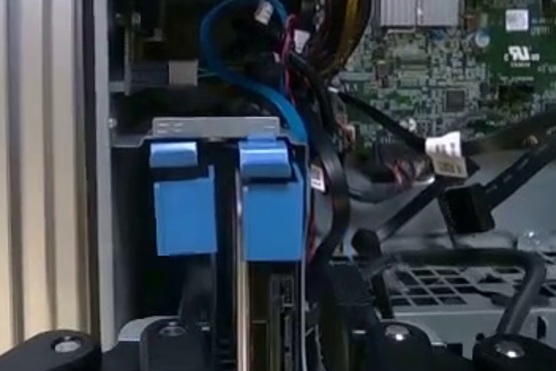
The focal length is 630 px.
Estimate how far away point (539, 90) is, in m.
0.356
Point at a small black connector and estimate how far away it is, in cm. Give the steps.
Position in the image: (466, 210)
Endpoints: (460, 186), (472, 232)
Apparent size = √((472 − 460)² + (232 − 186)²) = 48 px
Real size ≈ 1.4 cm
Distance from the camera = focal length × real size / apparent size = 630 × 1.4 / 48 = 18.4 cm
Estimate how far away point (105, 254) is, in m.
0.205
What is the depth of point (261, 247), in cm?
21.0
